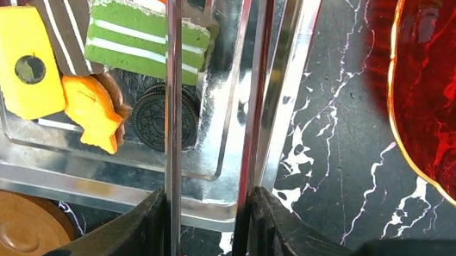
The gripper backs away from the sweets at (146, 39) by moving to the right.
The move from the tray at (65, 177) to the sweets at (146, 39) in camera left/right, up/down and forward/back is 3.7 inches right, 3.2 inches up and 3.9 inches back.
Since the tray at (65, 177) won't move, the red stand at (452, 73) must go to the left in the image to meet it.
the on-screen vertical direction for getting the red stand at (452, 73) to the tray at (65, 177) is down
